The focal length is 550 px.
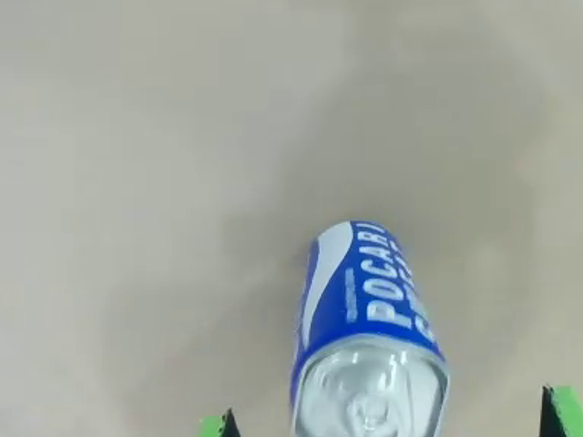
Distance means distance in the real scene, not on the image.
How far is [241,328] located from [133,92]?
0.452 feet

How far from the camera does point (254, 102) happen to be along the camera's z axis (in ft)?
0.87

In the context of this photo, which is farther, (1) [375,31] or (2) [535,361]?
(2) [535,361]

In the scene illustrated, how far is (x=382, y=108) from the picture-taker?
262 mm

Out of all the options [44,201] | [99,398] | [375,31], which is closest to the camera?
[375,31]

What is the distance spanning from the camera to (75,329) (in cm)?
30.6

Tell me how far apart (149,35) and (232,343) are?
0.17m

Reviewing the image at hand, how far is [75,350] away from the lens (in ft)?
1.02

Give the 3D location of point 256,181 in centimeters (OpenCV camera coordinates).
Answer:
(-1.8, -1.8, 27.6)

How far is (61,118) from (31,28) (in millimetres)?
53

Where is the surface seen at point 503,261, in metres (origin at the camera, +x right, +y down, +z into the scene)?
(0.112, 0.022, 0.277)

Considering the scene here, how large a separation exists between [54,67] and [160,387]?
190 millimetres

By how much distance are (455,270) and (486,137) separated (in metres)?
0.07

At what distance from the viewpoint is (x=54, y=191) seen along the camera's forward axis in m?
0.28

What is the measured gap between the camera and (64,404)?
1.052 ft

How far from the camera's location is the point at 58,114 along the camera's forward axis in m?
0.27

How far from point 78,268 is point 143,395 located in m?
0.09

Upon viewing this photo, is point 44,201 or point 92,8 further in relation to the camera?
point 44,201

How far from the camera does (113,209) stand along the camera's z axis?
285 mm

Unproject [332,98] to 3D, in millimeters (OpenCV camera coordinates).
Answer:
(19, -59, 262)

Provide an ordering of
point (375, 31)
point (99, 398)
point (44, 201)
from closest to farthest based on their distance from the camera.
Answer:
point (375, 31) < point (44, 201) < point (99, 398)

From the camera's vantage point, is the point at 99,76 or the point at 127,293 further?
the point at 127,293

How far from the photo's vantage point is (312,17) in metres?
0.25
